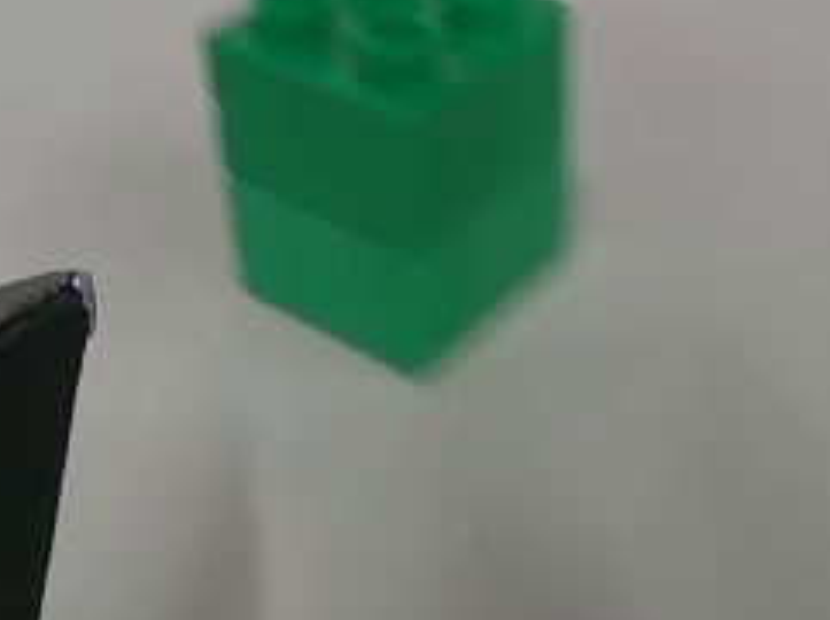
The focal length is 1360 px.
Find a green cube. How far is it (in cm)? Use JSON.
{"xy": [384, 91], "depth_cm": 14.3}
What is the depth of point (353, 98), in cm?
14.3
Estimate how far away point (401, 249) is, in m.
0.150
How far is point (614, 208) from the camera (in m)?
0.190
